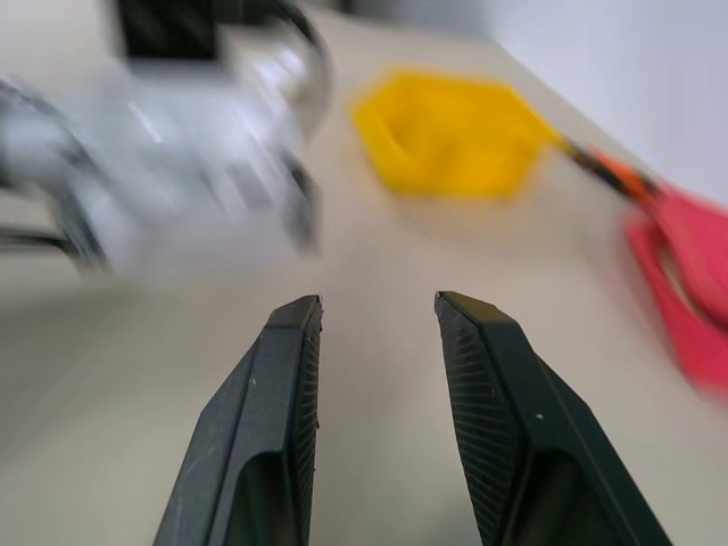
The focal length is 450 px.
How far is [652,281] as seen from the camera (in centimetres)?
37.9

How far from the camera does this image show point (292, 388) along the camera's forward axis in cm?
6.5

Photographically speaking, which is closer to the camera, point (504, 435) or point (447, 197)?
point (504, 435)

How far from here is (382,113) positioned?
44.0cm

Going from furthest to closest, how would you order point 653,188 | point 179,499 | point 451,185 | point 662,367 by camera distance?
point 653,188, point 451,185, point 662,367, point 179,499

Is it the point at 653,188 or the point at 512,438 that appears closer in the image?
the point at 512,438

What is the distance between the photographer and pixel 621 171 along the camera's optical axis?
0.511 meters

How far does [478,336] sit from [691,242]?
40.0cm

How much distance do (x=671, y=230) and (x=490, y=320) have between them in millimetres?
395

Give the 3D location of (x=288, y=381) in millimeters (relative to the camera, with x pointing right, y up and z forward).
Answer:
(-10, -16, 66)

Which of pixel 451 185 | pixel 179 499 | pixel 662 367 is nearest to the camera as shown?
pixel 179 499

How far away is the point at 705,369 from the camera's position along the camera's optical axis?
30.9 centimetres

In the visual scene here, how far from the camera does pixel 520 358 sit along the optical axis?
69 mm

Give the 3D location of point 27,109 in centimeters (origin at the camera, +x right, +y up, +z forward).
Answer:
(-13.9, 6.8, 18.7)

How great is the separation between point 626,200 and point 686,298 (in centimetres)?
16.8

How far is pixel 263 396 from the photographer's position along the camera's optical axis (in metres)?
0.064

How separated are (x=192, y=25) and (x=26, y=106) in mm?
90

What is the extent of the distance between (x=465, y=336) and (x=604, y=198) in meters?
0.481

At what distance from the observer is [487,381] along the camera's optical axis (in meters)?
0.069

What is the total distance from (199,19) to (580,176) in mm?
469

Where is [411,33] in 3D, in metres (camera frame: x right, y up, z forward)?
(0.098, 0.433, 0.808)

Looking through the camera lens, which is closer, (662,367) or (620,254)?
(662,367)

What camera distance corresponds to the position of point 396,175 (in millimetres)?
376
